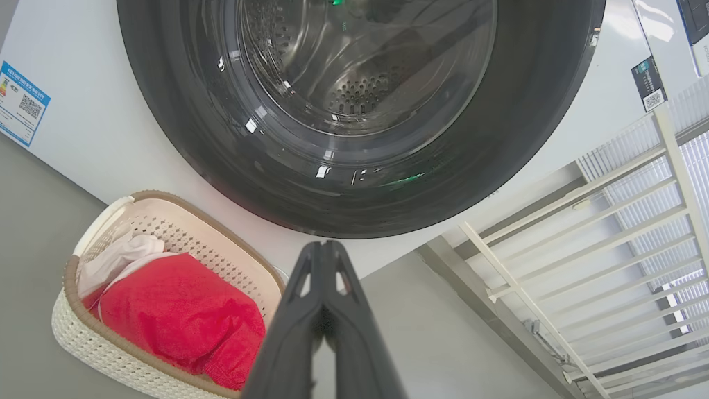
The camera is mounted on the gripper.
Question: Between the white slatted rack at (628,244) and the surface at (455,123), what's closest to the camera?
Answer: the surface at (455,123)

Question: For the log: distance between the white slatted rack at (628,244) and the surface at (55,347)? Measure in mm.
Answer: 2396 millimetres

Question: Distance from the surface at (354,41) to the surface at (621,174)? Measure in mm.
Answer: 1715 millimetres

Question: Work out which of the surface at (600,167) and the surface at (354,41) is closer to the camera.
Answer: the surface at (354,41)

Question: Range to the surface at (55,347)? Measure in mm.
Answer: 377 millimetres

